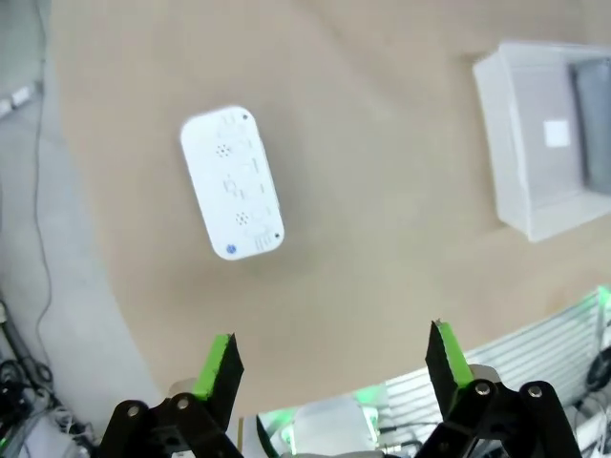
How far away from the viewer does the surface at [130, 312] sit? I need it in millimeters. That's 368 mm.
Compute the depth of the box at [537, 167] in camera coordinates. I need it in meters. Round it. Around 0.39 m.
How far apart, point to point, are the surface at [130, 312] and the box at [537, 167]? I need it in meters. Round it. Around 0.55 m, point to point.
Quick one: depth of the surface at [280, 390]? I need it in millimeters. Roughly 421 mm from the viewpoint.
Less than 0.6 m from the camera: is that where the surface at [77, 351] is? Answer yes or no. No.
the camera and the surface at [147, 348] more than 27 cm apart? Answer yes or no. Yes.
